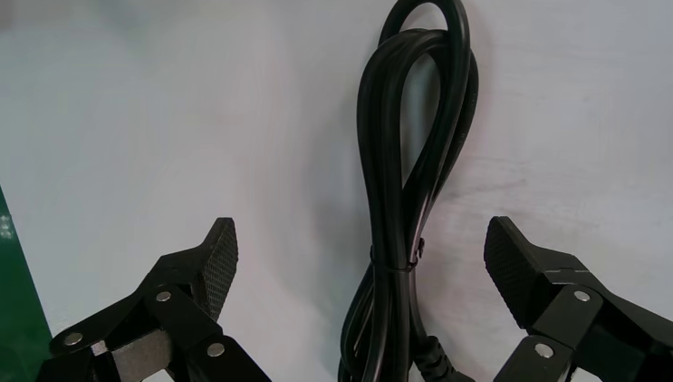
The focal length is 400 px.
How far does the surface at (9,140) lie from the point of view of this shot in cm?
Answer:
26.1
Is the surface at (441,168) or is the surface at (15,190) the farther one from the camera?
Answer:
surface at (15,190)
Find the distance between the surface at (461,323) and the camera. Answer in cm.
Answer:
19.1
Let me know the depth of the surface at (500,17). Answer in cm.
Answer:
14.7
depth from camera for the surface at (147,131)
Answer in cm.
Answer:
21.9
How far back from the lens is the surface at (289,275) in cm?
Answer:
21.7
